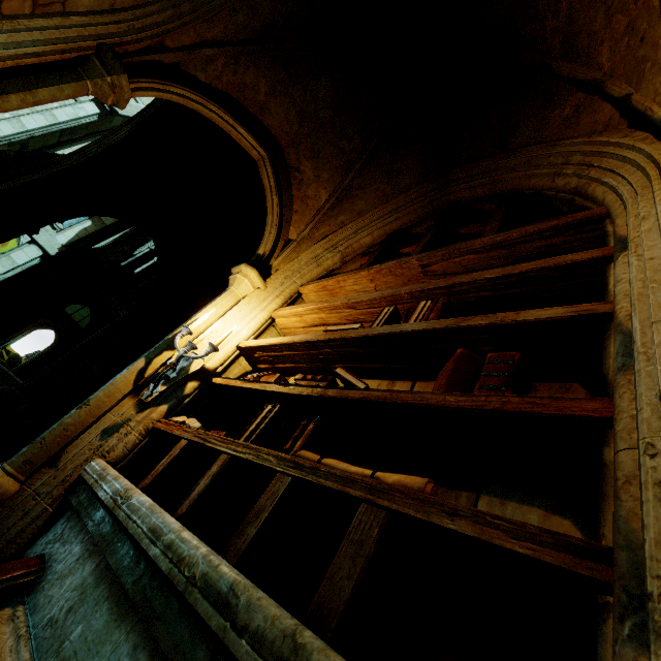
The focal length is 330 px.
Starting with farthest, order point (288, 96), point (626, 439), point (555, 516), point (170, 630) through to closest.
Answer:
point (288, 96), point (555, 516), point (170, 630), point (626, 439)

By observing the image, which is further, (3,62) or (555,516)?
(3,62)

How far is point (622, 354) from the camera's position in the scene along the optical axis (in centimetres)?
120

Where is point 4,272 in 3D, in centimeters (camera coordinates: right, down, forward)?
(-1204, -216, 1221)

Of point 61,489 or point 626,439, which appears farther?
point 61,489

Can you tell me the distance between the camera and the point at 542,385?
1836 millimetres

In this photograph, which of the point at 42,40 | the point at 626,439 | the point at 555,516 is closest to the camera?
the point at 626,439

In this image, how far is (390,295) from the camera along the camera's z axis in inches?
107

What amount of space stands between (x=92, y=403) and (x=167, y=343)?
82cm

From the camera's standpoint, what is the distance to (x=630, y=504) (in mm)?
841

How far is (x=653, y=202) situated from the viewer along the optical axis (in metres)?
1.65

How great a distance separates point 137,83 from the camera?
11.1 feet

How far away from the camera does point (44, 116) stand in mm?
13703

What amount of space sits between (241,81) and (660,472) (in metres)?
5.23

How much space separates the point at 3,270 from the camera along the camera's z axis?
1218 centimetres

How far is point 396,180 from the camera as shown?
15.1 feet

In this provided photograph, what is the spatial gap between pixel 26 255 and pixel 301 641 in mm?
16906

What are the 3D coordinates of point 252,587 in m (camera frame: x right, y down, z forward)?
(-0.26, 0.87, 1.12)

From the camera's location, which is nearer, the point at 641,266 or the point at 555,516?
the point at 555,516

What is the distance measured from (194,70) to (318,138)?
174cm

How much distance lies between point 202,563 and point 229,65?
5005mm

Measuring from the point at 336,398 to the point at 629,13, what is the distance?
351 cm

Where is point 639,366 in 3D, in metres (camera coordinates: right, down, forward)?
(1.00, 0.12, 1.07)
